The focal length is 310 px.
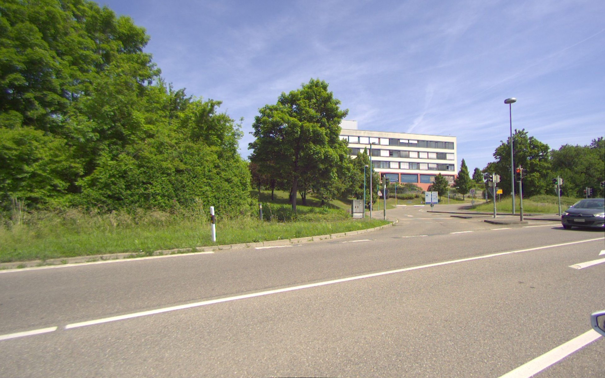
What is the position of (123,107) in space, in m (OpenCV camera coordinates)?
(-8.96, -3.97, 15.33)

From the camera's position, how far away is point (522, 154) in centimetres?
5493

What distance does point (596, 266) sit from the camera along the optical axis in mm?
6448

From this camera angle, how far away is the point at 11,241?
7.33 meters

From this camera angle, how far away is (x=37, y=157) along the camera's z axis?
12.5 m

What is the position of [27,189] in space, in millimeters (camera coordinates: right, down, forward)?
(-11303, -81, 12626)

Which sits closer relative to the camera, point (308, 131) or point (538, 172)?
point (308, 131)

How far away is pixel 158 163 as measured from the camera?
1463cm

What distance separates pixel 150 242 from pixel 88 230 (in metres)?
2.06

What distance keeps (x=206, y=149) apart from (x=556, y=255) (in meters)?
14.4

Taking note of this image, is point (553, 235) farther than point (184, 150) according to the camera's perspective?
No

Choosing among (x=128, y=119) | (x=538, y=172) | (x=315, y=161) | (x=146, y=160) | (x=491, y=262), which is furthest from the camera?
(x=538, y=172)

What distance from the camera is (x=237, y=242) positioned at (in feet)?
28.9

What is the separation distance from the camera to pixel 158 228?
10045 mm

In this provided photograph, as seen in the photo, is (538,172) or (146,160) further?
(538,172)

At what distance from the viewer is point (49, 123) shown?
1539 cm

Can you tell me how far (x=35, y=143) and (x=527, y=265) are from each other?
17375mm

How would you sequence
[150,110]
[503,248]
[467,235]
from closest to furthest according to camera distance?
[503,248] < [467,235] < [150,110]

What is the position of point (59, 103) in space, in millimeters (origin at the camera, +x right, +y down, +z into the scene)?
(-12250, -4208, 15486)

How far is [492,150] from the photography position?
58780mm

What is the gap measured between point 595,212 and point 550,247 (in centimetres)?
888

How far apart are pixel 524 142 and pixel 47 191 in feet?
219

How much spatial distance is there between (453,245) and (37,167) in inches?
619
